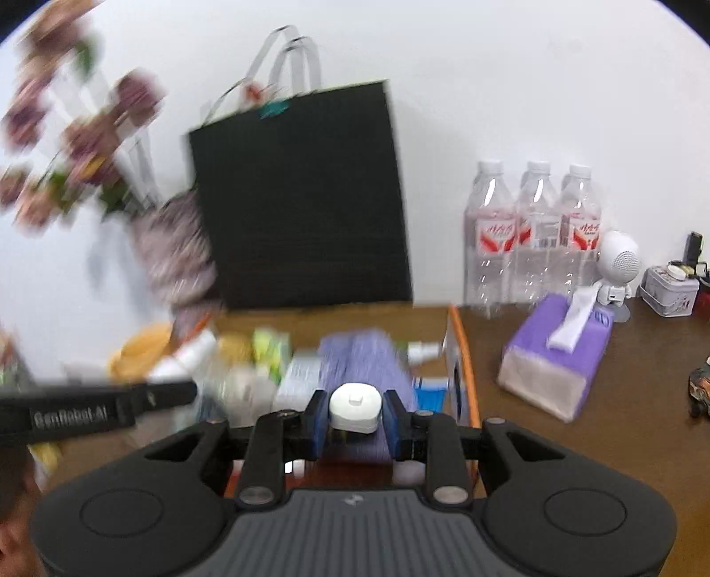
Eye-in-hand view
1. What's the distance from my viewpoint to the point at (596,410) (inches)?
10.9 in, roughly.
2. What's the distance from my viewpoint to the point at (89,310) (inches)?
25.8 in, roughly.
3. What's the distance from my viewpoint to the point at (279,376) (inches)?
13.9 in, roughly.
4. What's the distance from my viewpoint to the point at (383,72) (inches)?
13.3 in, roughly.
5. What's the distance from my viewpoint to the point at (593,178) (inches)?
14.1 in, roughly.
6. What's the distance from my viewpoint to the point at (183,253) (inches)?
16.2 in, roughly.
